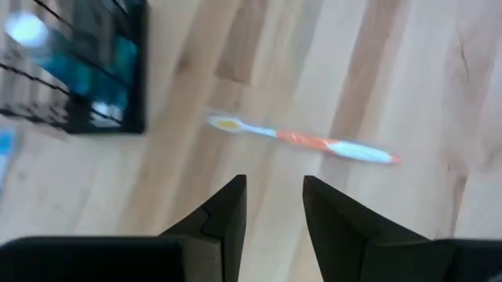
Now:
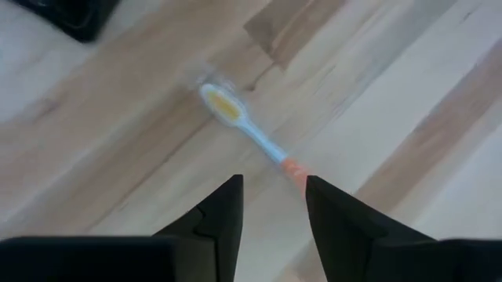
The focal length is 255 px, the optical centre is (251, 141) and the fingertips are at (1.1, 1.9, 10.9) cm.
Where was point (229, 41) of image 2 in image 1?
[211, 88]
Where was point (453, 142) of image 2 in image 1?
[378, 63]
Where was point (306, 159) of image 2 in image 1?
[290, 126]
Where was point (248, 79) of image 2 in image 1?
[231, 102]
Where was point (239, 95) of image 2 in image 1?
[232, 113]
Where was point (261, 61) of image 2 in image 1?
[234, 87]
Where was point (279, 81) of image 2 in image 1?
[251, 92]
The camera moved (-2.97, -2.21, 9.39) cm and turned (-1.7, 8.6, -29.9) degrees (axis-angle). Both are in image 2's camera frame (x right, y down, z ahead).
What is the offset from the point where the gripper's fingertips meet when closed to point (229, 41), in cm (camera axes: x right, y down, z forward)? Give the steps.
In image 1: (211, 88)
Lens distortion: small
Without the rotation = (211, 88) rotated by (1.7, -8.6, 29.9) degrees = (207, 56)
Disparity in x = 207 - 229 = -22 px
Pixels from centre = 207 - 251 = -44 px
Depth = (focal length * move right - pixels from centre * move ahead) / disparity = (255 * (-2.97) - (-44) * 9.39) / (-22) = (-757.35 - (-413.16)) / (-22) = -344.19 / (-22) = 15.6 cm
Right of the camera = (x - centre x) * depth / focal length = (229 - 251) * 15.6 / 255 = -1.3 cm
Down from the camera = (y - centre y) * depth / focal length = (41 - 141) * 15.6 / 255 = -6.1 cm
Offset = (right, down, depth) - fingertips = (-1.3, -6.1, 15.6) - (1.1, 1.9, 10.9) = (-2.4, -8.0, 4.7) cm
Is that point where the fingertips would close? no
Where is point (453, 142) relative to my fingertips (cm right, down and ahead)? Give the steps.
In image 1: (378, 63)
Lens distortion: small
Without the rotation = (378, 63) rotated by (1.7, -8.6, 29.9) degrees = (357, 121)
Disparity in x = 357 - 453 = -96 px
Pixels from centre = 357 - 251 = 106 px
Depth = (focal length * move right - pixels from centre * move ahead) / disparity = (255 * (-2.97) - 106 * 9.39) / (-96) = (-757.35 - 995.34) / (-96) = -1752.69 / (-96) = 18.3 cm
Right of the camera ~ 14.7 cm
Down from the camera ~ 0.1 cm
Offset = (right, down, depth) - fingertips = (14.7, 0.1, 18.3) - (1.1, 1.9, 10.9) = (13.6, -1.8, 7.4) cm
Is that point where the fingertips would close? no
